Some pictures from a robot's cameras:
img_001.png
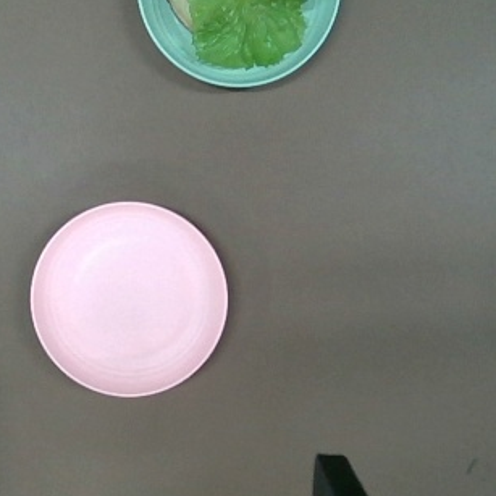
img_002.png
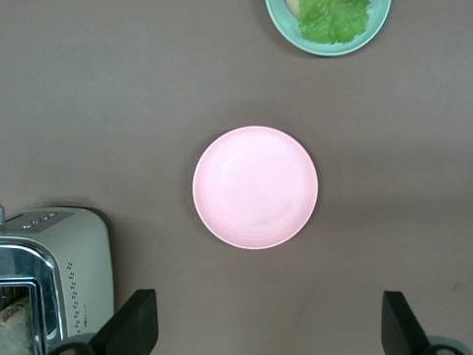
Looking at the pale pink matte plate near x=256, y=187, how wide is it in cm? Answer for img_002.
20.3 centimeters
